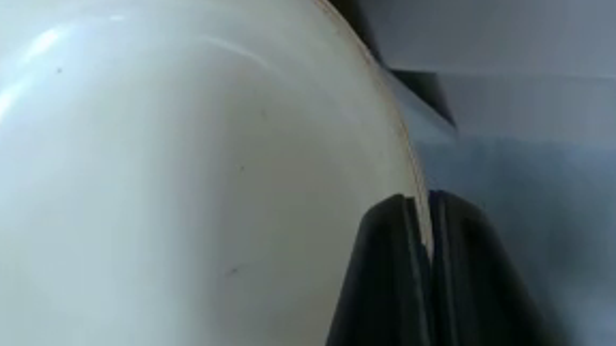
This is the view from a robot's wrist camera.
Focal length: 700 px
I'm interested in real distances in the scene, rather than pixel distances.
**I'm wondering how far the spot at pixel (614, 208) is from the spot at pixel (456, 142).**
Approximately 251 mm.

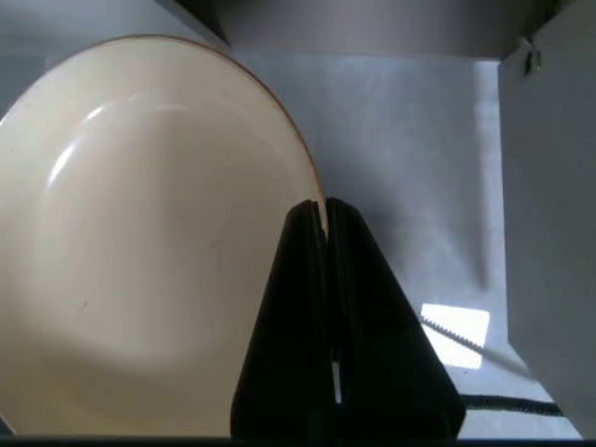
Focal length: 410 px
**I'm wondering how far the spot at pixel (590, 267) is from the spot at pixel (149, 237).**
Approximately 339 mm.

